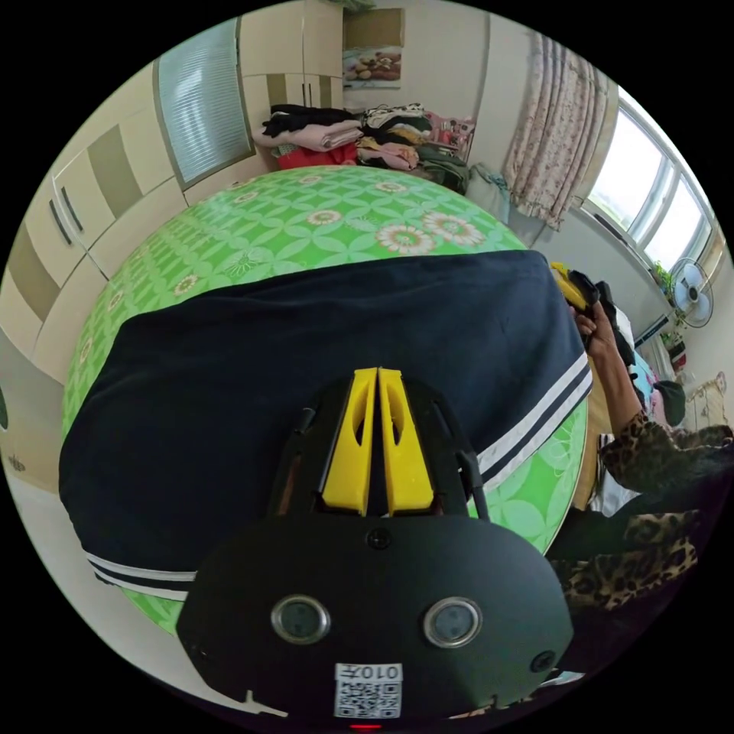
Q1. nearer the camera? the surface at (186, 280) or the surface at (458, 225)
A: the surface at (186, 280) B: the surface at (458, 225)
A1. A

Q2. Estimate, in the real 3D scene, the distance from the surface at (458, 225) to the surface at (456, 330).
A: 32.9 cm B: 49.3 cm C: 14.7 cm D: 22.0 cm
A2. A

Q3. Okay, the surface at (456, 330) versus the surface at (365, 241): which one's closer to the camera?
A: the surface at (365, 241) B: the surface at (456, 330)
A3. B

Q4. Find the distance between the surface at (339, 340) and the camera.
A: 55.7 cm B: 87.3 cm C: 22.7 cm D: 35.6 cm
A4. C

Q5. If I'm looking through this camera, how far away is the surface at (288, 342)?
A: 14.7 cm B: 33.4 cm C: 22.2 cm
A5. C

Q6. From where this photo was taken, how far away is the surface at (440, 317)?
A: 12.3 cm B: 24.9 cm C: 50.1 cm
A6. B

